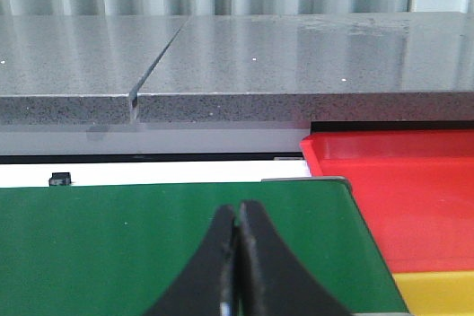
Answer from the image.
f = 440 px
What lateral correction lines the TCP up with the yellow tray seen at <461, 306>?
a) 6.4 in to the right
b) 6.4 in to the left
a
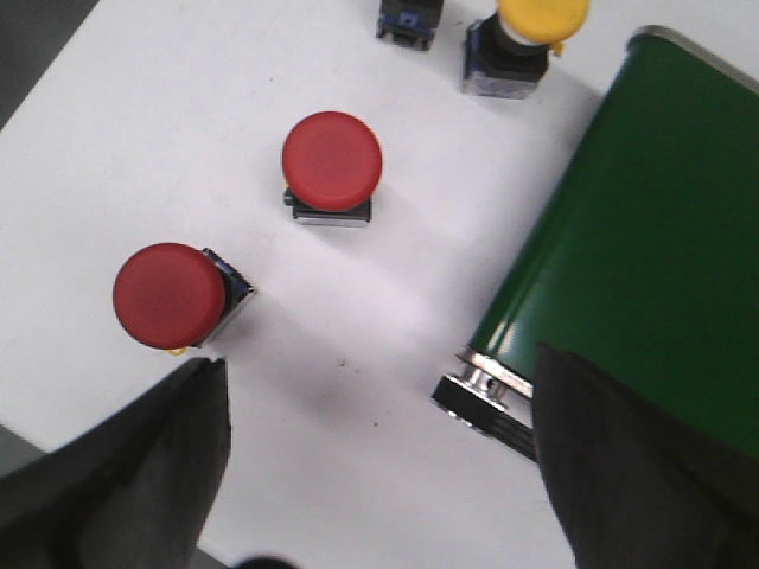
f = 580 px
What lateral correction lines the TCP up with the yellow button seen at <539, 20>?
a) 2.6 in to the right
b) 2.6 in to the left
a
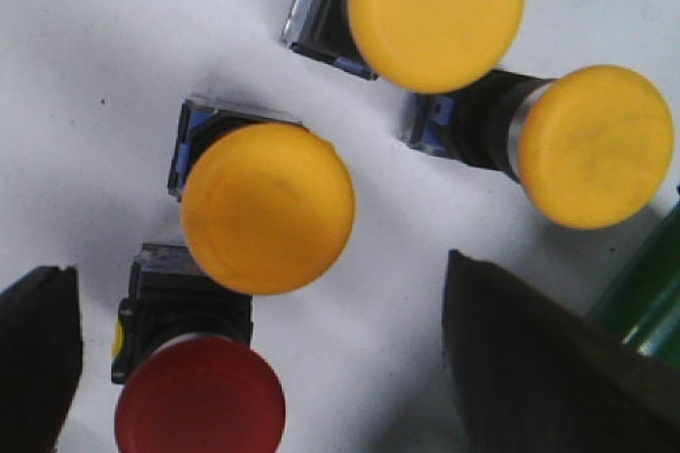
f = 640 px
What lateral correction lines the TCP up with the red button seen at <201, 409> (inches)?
0.5 in to the left
